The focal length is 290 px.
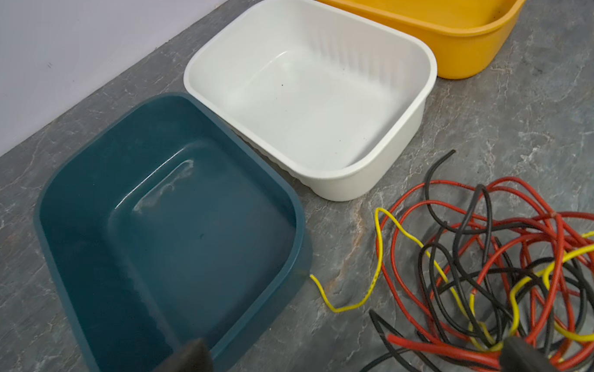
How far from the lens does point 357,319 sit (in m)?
0.226

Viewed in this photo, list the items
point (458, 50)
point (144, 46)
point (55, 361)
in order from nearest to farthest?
point (458, 50)
point (55, 361)
point (144, 46)

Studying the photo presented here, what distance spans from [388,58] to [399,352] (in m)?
0.253

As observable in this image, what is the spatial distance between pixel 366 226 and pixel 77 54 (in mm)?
497

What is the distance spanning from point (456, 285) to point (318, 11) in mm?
295

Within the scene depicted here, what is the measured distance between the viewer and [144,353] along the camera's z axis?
0.239 m

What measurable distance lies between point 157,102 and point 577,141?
0.406 m

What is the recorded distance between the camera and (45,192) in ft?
1.010

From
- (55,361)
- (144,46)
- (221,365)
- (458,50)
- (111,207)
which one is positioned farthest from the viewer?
(144,46)

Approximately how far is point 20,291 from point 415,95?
443 mm

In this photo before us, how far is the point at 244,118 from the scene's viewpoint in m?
0.369

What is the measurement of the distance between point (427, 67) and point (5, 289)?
18.46 inches

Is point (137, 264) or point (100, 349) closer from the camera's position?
point (100, 349)

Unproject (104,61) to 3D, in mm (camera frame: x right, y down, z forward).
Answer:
(-289, -179, 519)

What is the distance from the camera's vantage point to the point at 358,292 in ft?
0.770

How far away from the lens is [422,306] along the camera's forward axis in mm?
209

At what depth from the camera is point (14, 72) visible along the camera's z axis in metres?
0.476

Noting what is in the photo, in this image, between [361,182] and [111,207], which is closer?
[361,182]

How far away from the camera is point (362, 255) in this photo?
248mm

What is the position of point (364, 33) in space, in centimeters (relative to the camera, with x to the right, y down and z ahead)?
(7.2, -14.7, 29.7)

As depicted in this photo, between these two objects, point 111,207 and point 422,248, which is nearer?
point 422,248

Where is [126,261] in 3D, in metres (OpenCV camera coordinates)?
(-0.161, 0.069, 0.320)

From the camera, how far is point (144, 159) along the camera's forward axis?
0.354m
